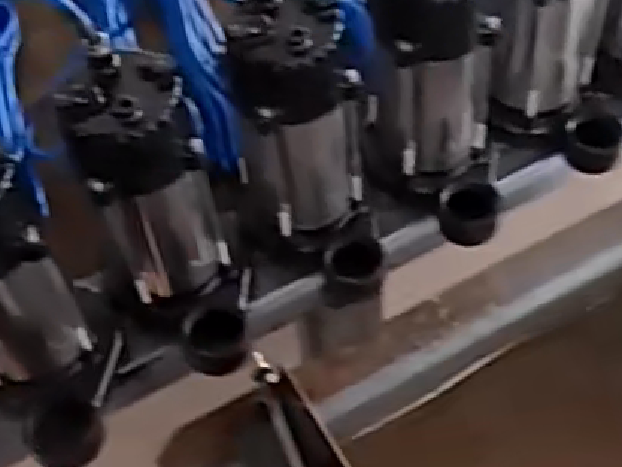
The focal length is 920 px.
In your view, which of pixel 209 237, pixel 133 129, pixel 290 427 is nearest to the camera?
pixel 133 129

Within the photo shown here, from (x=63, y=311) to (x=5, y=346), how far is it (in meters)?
0.050

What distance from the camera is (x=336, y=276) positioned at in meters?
0.787

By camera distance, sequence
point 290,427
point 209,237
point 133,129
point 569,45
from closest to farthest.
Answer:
point 133,129 < point 290,427 < point 209,237 < point 569,45

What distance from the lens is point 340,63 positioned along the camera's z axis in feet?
2.317

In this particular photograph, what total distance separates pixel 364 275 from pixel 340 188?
0.549ft

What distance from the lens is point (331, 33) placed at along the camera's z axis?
0.695 m

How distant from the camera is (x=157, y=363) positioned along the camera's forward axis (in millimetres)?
798

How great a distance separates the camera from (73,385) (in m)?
0.742

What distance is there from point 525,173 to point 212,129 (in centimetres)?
31.7

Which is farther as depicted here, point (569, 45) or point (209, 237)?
point (569, 45)

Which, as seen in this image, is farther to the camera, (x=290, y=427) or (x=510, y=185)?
(x=510, y=185)

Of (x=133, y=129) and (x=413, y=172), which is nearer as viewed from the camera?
(x=133, y=129)

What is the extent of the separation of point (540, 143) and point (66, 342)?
481 millimetres

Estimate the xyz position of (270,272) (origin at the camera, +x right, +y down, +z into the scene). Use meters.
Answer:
(-0.035, 0.035, 0.821)

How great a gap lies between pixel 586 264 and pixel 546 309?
0.180 feet

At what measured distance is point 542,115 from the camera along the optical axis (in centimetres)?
88.6

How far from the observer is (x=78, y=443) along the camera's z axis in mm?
722

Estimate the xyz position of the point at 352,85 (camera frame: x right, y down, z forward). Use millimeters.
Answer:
(33, -115, 721)

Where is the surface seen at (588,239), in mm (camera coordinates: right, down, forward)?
(256, 6, 838)

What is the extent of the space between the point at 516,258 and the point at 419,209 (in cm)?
10.2

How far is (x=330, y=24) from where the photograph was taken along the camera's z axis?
0.697m

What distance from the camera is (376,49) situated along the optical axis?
72.1cm
